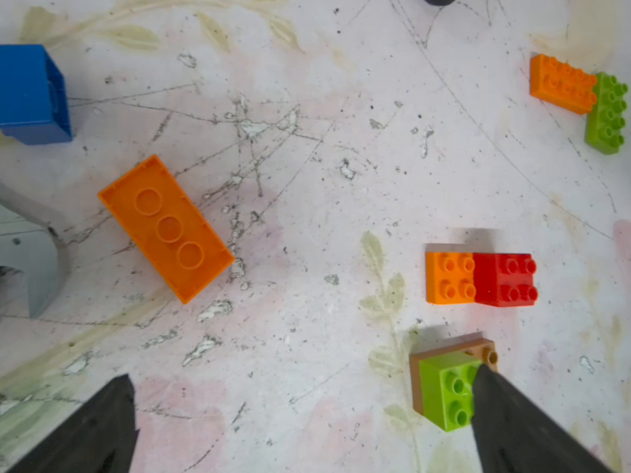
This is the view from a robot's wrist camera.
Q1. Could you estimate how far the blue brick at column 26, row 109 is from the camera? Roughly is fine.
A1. 14 cm.

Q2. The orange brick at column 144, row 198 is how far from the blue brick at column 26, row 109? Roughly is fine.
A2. 6 cm.

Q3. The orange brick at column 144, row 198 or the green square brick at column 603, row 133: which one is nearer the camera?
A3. The orange brick.

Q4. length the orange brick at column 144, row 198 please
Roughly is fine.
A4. 6 cm.

